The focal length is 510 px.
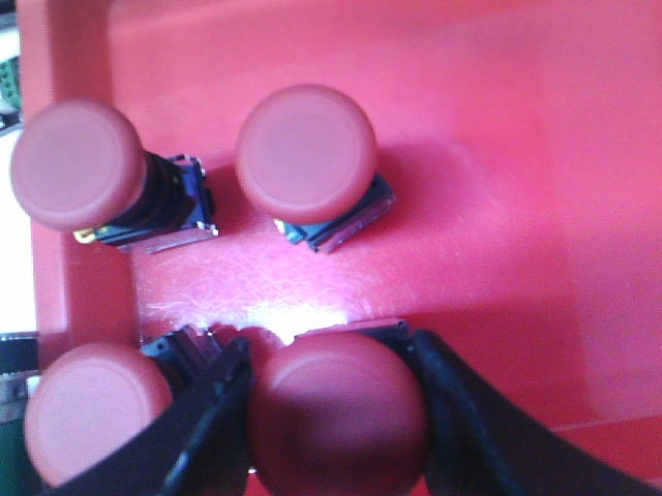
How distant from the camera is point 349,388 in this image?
9.5cm

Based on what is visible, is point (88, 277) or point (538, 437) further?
point (88, 277)

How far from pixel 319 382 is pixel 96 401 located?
6.7 centimetres

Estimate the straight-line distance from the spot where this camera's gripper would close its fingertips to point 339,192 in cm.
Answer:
4.6

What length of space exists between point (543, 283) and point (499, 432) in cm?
13.5

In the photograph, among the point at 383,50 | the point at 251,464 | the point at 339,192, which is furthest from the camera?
the point at 383,50

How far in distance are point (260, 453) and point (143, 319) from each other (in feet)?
0.509

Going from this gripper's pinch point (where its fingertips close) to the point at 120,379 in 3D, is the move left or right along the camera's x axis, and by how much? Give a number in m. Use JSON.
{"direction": "left", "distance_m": 0.055}

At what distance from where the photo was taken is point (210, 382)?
91 millimetres

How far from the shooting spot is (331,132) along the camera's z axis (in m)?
0.133

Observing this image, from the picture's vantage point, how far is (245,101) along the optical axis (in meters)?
0.221

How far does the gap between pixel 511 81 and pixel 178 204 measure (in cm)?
14.1

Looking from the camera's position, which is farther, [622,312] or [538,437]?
[622,312]

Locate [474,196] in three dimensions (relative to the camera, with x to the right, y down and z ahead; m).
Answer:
(0.058, -0.016, 0.203)

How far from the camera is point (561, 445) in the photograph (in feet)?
0.229

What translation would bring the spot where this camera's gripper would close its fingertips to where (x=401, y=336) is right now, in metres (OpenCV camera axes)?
(0.014, -0.009, 0.001)

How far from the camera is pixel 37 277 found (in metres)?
0.188

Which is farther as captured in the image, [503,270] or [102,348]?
[503,270]

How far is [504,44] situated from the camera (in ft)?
0.695

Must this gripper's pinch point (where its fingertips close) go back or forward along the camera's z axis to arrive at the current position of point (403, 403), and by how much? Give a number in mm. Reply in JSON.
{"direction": "back", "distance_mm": 25}

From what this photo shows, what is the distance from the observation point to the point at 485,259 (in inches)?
7.82

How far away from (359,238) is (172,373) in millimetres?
88

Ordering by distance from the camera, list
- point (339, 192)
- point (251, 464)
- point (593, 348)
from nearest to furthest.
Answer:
point (251, 464) → point (339, 192) → point (593, 348)

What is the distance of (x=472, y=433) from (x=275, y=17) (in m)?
0.201

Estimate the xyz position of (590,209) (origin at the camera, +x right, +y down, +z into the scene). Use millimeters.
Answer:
(101, -10, 197)

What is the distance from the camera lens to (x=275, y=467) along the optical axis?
68 millimetres

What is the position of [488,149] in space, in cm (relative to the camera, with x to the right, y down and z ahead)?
(6.5, -3.5, 20.5)
